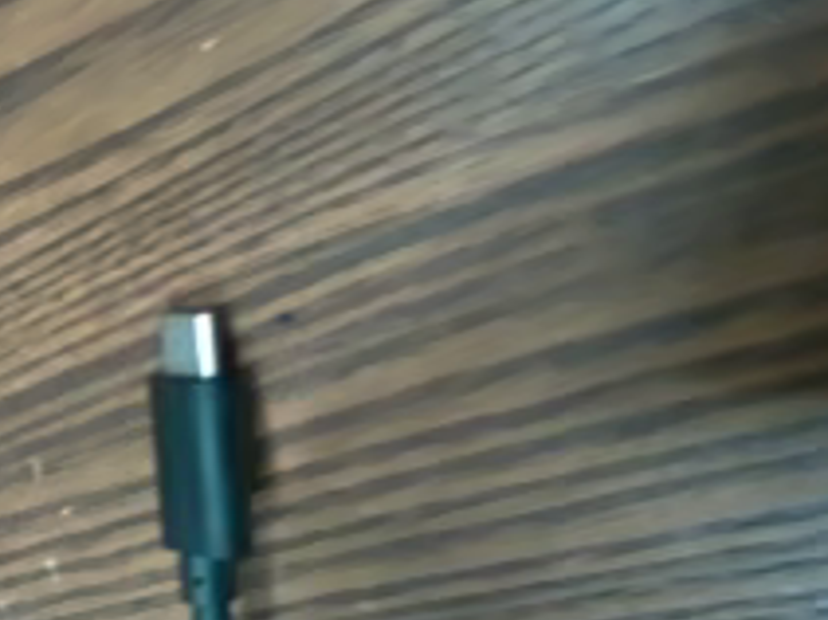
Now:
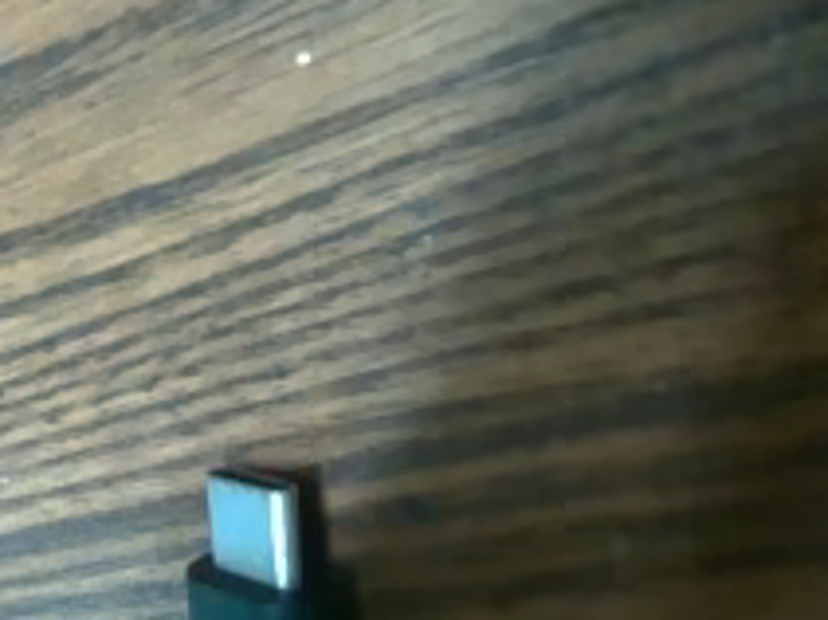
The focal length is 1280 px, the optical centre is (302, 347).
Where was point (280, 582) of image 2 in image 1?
[205, 373]
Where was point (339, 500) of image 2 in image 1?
[241, 324]
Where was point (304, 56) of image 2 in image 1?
[207, 44]
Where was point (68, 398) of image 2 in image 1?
[68, 281]
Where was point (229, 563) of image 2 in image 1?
[174, 369]
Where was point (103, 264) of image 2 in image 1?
[92, 185]
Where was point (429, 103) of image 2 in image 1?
[284, 63]
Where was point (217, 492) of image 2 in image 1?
[166, 325]
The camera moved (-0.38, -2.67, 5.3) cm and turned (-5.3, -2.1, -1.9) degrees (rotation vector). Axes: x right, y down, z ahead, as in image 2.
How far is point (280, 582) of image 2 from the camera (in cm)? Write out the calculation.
In image 1: (205, 373)
Lens distortion: small
Corrected for the turn = (205, 373) rotated by (5.3, 2.1, 1.9) degrees = (253, 252)
Disparity in y = 252 - 582 = -330 px
Pixels from centre = 252 - 347 = -95 px
Depth = (focal length * move down - pixels from centre * move ahead) / disparity = (1280 * (-2.67) - (-95) * 5.3) / (-330) = (-3417.6 - (-503.5)) / (-330) = -2914.1 / (-330) = 8.8 cm
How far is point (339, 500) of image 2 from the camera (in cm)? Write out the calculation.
In image 1: (241, 324)
Lens distortion: small
Corrected for the turn = (241, 324) rotated by (5.3, 2.1, 1.9) degrees = (291, 204)
Disparity in y = 204 - 500 = -296 px
Pixels from centre = 204 - 347 = -143 px
Depth = (focal length * move down - pixels from centre * move ahead) / disparity = (1280 * (-2.67) - (-143) * 5.3) / (-296) = (-3417.6 - (-757.9)) / (-296) = -2659.7 / (-296) = 9.0 cm
